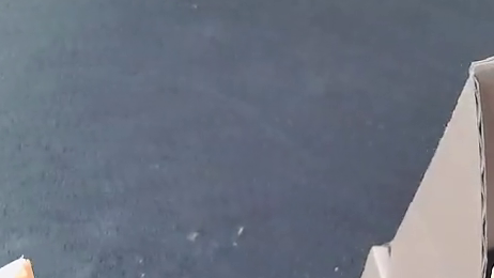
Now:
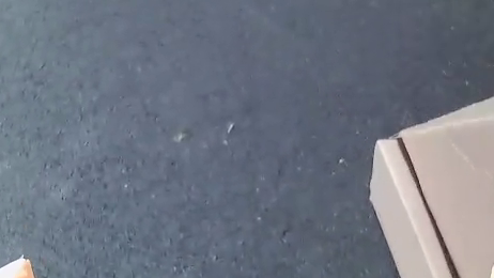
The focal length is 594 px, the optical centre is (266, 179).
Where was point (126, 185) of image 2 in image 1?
[143, 274]
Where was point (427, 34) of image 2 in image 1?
[422, 156]
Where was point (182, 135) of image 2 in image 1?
[196, 233]
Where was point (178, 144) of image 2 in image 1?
[191, 242]
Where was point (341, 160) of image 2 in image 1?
[336, 269]
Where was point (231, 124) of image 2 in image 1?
[241, 228]
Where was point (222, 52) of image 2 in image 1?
[237, 159]
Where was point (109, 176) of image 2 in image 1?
[127, 265]
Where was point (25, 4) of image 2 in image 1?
[47, 83]
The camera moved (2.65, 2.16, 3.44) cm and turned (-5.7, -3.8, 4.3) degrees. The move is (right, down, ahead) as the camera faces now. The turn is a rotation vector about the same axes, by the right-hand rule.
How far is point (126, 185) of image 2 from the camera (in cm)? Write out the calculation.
Same point in image 1: (143, 274)
Lens distortion: small
With the camera's turn undone = (143, 274) rotated by (5.7, 3.8, -4.3) degrees = (190, 221)
Disparity in x = 190 − 126 = 64 px
Pixels from centre = 190 − 266 = -76 px
Depth = (focal length × move right − pixels from centre × move ahead) / disparity = (594 × 2.65 − (-76) × 3.44) / 64 = (1574.1 − (-261.44)) / 64 = 1835.54 / 64 = 28.7 cm
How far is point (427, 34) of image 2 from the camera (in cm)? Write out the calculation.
Same point in image 1: (422, 156)
Lens distortion: too large to triangulate
Estimated depth ≈ 28.7 cm
